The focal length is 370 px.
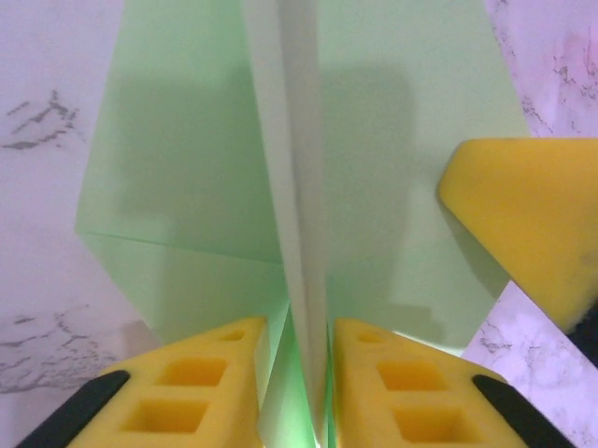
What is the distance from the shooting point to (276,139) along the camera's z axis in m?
0.09

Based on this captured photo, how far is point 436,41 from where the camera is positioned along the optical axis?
0.12 m

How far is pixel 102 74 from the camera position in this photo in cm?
7.1

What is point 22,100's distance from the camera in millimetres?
66

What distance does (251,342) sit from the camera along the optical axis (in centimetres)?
7.5

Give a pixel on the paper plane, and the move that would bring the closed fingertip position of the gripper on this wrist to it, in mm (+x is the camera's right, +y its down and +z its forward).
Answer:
[187,169], offset (-26, -42, -13)

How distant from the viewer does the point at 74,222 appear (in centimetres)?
7.3

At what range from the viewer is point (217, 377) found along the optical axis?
7.0 cm

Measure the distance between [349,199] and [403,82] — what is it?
0.132 ft

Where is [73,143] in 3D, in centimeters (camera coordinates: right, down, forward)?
(-4.4, -1.5, 7.1)

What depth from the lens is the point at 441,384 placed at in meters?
0.06

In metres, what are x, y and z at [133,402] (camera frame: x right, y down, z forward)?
(-0.025, 0.027, 0.055)

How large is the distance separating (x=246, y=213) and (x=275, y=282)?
0.02m

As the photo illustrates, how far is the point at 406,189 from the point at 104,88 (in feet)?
0.29

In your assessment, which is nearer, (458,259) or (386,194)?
(386,194)

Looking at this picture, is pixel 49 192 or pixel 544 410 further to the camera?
pixel 544 410

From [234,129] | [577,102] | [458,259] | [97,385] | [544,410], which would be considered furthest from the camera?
[544,410]

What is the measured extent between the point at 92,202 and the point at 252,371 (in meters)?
0.05
